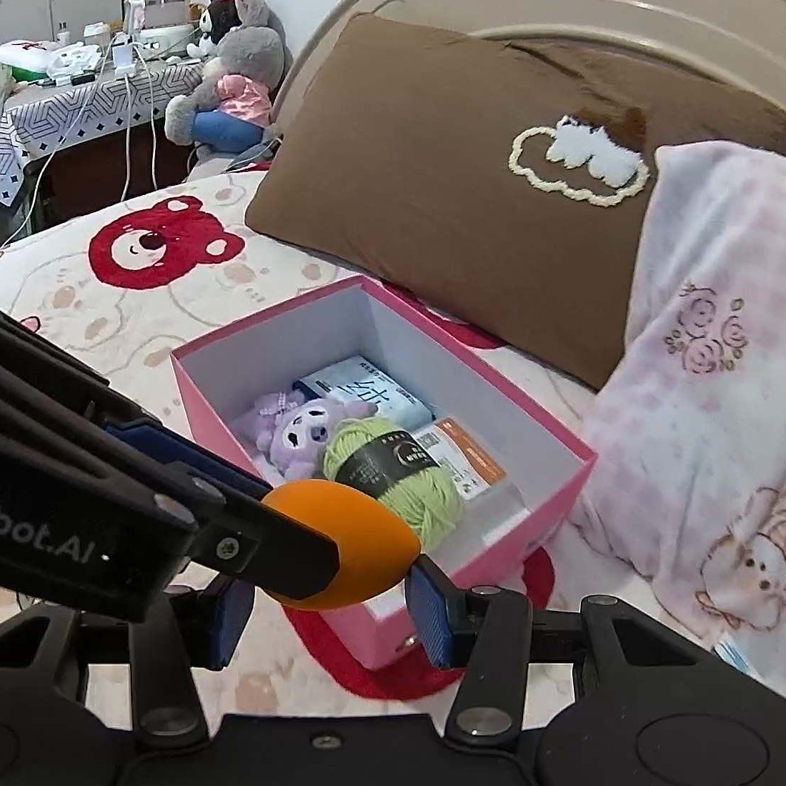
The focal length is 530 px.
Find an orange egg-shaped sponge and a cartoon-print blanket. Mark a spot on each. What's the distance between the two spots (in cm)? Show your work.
Orange egg-shaped sponge: pixel (379, 546), depth ≈ 13.8 cm
Cartoon-print blanket: pixel (744, 431), depth ≈ 31.5 cm
Difference across the image ≈ 30.8 cm
Depth difference = 31.5 − 13.8 = 17.7 cm
Total distance = √(difference across the image² + depth difference²) = √(30.8² + 17.7²) = 35.5 cm
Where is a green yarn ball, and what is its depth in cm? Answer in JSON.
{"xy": [426, 499], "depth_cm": 37.4}
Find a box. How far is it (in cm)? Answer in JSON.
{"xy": [259, 353], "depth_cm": 48.7}
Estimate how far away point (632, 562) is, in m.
0.395
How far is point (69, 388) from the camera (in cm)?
13.3
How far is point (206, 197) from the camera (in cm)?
81.4
